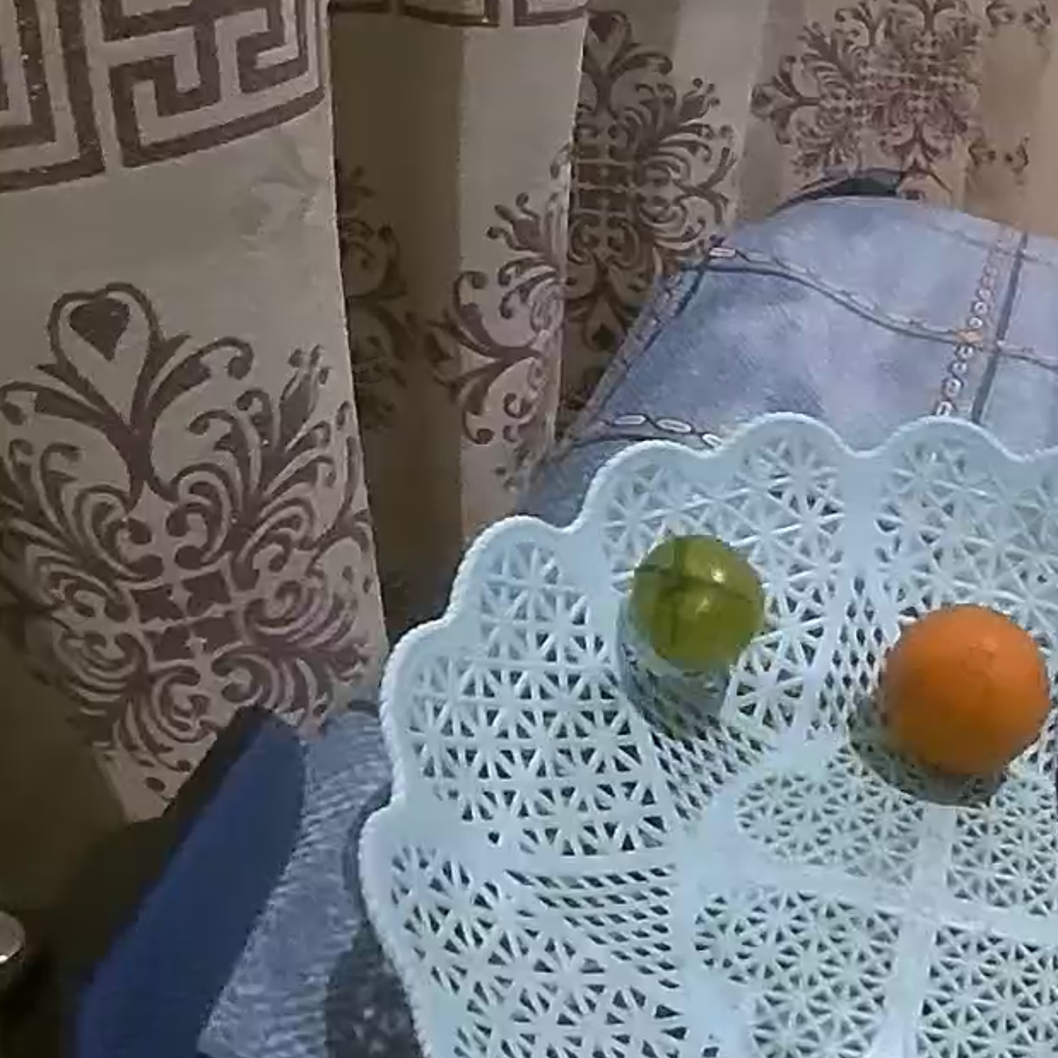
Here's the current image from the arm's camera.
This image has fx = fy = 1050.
Horizontal position check: is the green fruit near (696, 602) right or left of the orange near (961, 679) in the image?
Answer: Left
Is the green fruit near (696, 602) thinner than 1.7 centimetres in width?
Answer: No
Right or left? Which way must the pale blue lattice plastic basket near (819, 1034) be moved for it to appear horizontally centred in the photo?
Answer: Left
